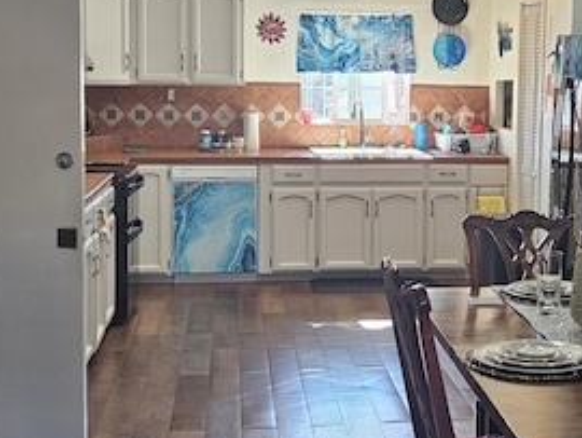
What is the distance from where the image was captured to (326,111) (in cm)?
859

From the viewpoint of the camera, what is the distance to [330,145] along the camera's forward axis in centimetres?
861

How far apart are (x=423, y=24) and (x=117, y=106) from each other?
2290 millimetres

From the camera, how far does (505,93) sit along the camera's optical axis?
8058 mm

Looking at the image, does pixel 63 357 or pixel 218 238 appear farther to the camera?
pixel 218 238

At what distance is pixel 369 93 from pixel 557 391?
19.9 feet

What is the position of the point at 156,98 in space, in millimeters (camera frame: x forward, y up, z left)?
(8413, 865, 956)

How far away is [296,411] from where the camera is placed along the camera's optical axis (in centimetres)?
509

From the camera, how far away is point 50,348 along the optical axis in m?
4.25

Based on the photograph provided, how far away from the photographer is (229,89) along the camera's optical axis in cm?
847

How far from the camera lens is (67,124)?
13.6 ft

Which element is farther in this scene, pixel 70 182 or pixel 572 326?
pixel 70 182

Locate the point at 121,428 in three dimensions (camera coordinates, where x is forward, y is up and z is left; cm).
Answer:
(489, -86, 69)

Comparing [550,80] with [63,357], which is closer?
[63,357]

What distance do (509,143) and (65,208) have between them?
4.42 m

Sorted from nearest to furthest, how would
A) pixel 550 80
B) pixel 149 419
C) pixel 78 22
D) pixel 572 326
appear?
pixel 572 326, pixel 78 22, pixel 149 419, pixel 550 80

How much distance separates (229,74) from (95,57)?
0.91 metres

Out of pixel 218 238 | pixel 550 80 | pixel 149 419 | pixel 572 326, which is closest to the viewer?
pixel 572 326

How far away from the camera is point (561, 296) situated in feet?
12.0

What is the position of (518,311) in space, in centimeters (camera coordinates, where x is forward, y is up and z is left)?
(352, -28, -70)

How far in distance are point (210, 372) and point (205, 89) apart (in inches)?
125

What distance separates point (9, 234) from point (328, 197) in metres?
3.95

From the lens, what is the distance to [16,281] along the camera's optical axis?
4227 mm
